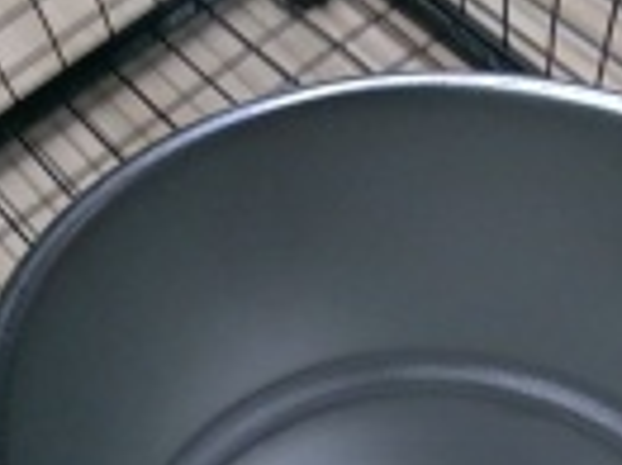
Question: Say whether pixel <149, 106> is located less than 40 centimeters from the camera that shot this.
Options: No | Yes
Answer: Yes

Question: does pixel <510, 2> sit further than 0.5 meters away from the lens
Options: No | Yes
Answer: No

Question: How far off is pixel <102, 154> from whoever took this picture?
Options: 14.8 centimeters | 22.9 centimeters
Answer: 22.9 centimeters

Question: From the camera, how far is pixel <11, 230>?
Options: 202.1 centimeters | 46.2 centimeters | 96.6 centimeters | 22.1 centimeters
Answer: 22.1 centimeters

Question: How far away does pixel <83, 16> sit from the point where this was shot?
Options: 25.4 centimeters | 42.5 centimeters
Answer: 25.4 centimeters

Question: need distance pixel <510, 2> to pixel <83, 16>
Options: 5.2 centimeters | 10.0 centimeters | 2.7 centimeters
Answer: 10.0 centimeters

